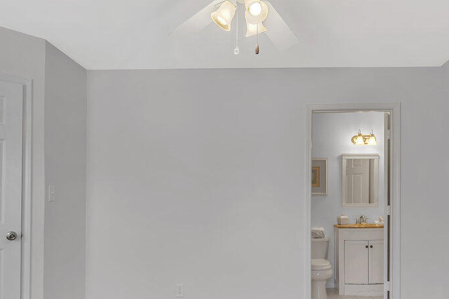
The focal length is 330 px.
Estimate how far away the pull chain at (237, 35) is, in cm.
166.3
